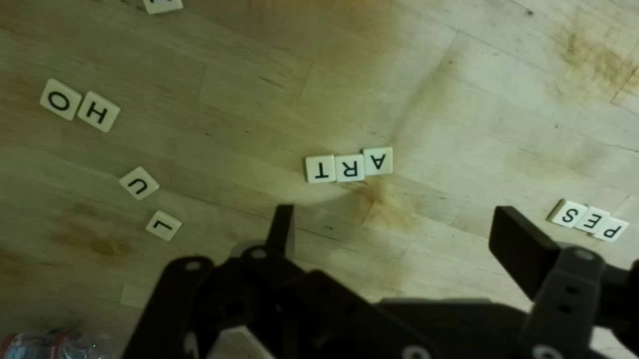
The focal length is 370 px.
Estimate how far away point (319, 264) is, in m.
0.282
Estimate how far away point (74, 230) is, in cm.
26.3
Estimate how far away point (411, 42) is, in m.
0.207
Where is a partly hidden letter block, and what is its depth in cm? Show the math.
Location: (162, 226)
Endpoints: (151, 218), (175, 232)
Span in pixels = sqrt((175 - 151)^2 + (232 - 218)^2) = 28 px
True span ≈ 1.8 cm
Depth = focal length * true span / span in pixels = 370 * 1.8 / 28 = 23.8 cm
